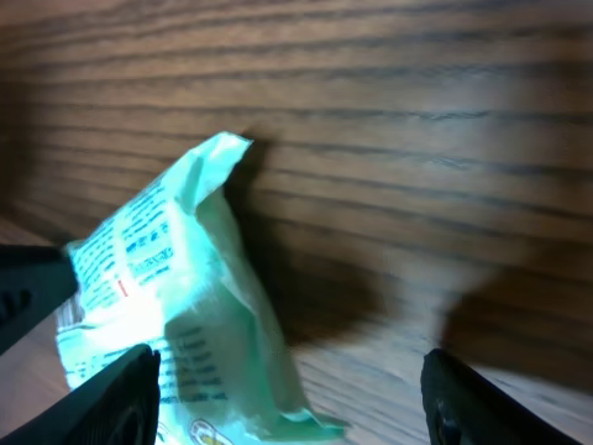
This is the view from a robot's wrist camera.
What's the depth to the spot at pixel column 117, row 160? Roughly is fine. 136 millimetres
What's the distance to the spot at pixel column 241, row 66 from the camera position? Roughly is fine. 104 millimetres
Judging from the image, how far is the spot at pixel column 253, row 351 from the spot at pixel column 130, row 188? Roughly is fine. 77 millimetres
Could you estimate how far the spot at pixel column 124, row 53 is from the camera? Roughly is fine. 121 millimetres
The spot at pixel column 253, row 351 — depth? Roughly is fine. 93 millimetres
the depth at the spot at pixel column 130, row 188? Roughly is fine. 138 millimetres
